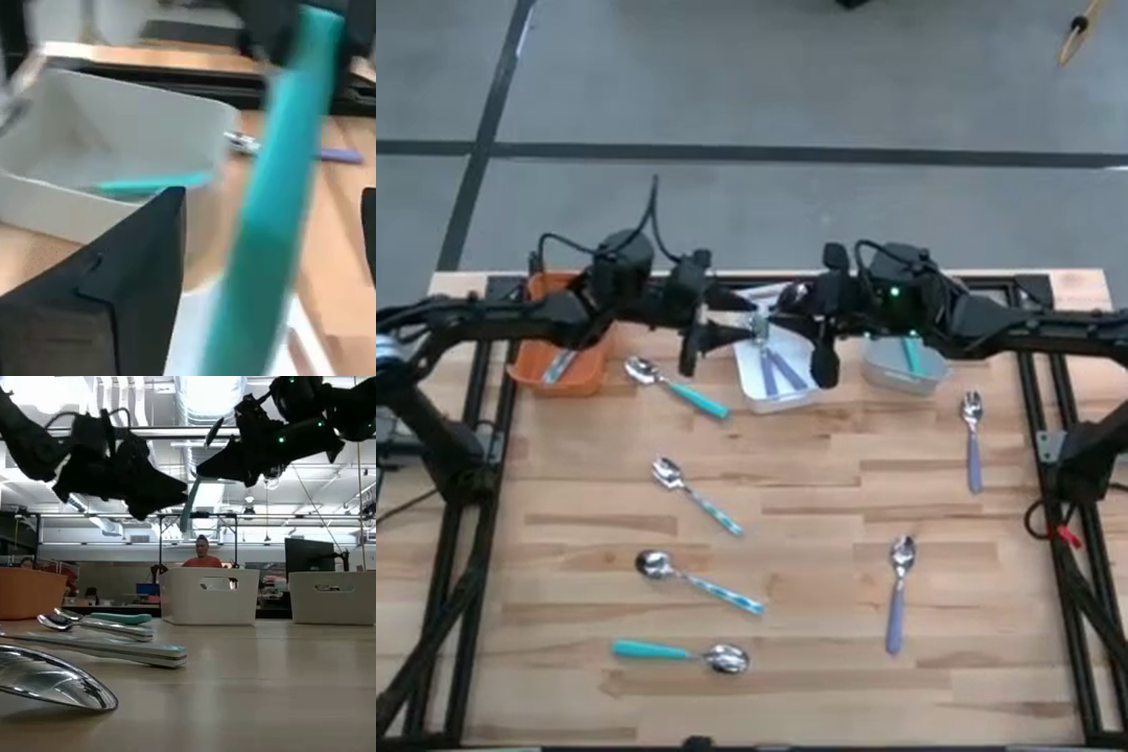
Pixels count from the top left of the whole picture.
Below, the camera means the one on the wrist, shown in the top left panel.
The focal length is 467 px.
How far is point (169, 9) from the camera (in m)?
3.595
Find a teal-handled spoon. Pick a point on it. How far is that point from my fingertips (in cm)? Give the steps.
Where the fingertips would meet: pixel (276, 206), depth ≈ 11.0 cm
Teal-handled spoon: pixel (273, 169), depth ≈ 11.1 cm
Ahead = object depth − fingertip depth = 11.1 − 11.0 = 0.1 cm
Right of the fingertips ≈ -0.1 cm
Down from the fingertips ≈ -0.8 cm
Total distance = √(ahead² + right² + down²) = √(0.1² + (-0.1)² + (-0.8)²) = 0.8 cm
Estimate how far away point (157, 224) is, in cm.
8.3
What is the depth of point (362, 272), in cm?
37.3
